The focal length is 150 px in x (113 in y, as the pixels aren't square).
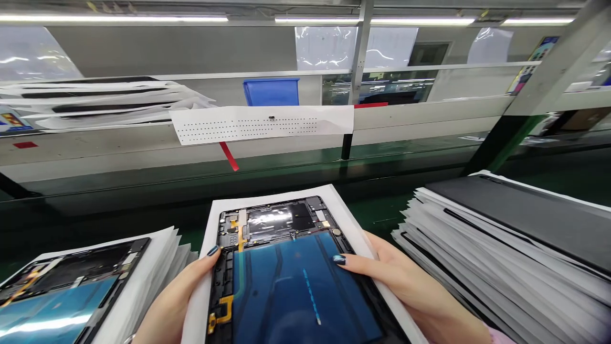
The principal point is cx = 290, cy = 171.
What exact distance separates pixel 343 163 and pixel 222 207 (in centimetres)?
108.3

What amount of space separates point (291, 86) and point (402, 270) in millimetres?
685

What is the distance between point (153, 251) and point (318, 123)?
40.4 centimetres

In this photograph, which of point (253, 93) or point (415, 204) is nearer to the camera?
point (415, 204)

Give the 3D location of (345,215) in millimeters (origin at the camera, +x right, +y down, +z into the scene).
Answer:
(78, 84, 212)

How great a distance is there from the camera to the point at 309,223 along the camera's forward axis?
0.672ft

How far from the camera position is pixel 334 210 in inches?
8.64

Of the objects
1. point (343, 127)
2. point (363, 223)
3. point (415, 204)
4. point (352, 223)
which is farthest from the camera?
point (363, 223)

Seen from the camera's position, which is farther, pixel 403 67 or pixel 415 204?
pixel 403 67

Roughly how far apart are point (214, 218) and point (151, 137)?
24.5cm

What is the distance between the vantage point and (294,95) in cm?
56.8

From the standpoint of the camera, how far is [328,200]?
234mm

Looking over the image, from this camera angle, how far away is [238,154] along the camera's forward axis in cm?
138.6

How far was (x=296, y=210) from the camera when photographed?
0.22 meters

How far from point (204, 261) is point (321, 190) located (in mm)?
190

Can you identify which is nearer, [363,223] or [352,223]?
[352,223]

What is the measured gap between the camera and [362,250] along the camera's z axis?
0.574ft

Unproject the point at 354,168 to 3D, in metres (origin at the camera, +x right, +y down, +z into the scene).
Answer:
(0.482, -0.024, 1.131)

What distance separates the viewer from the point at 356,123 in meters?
0.28

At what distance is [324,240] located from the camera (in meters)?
0.19

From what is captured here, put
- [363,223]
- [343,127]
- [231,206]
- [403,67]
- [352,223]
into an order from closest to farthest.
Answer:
[352,223], [231,206], [343,127], [363,223], [403,67]

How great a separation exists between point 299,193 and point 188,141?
0.20 metres

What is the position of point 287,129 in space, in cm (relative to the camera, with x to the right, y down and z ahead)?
(-0.7, -9.8, 26.3)
